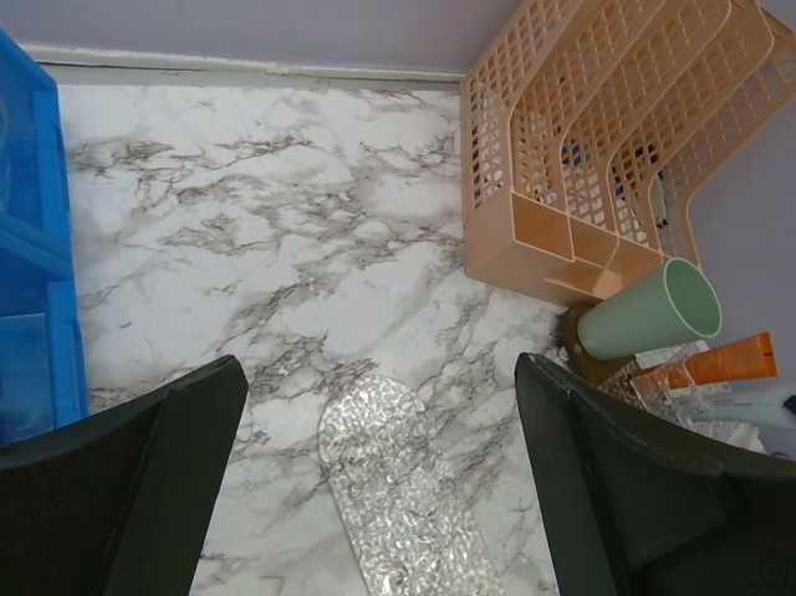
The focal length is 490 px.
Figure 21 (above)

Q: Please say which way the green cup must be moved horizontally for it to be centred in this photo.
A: left
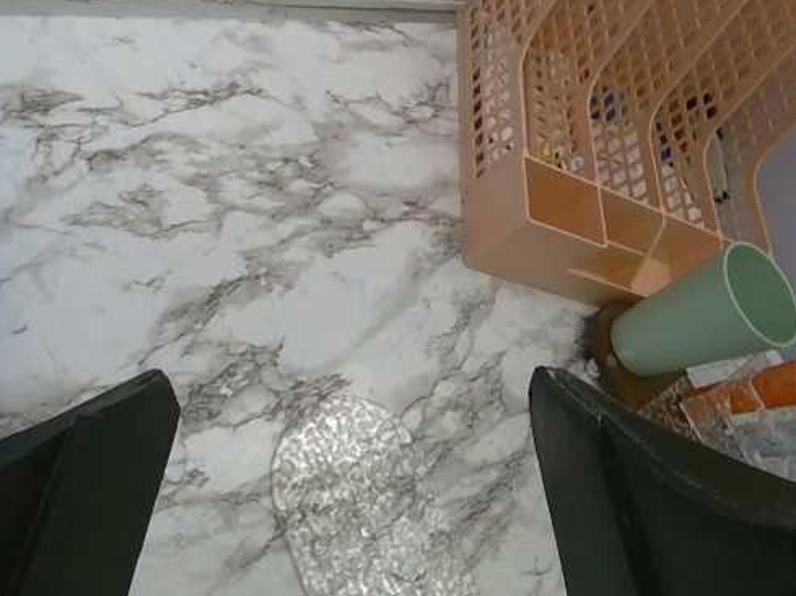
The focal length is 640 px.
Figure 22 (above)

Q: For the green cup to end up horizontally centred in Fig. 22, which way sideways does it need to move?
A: left
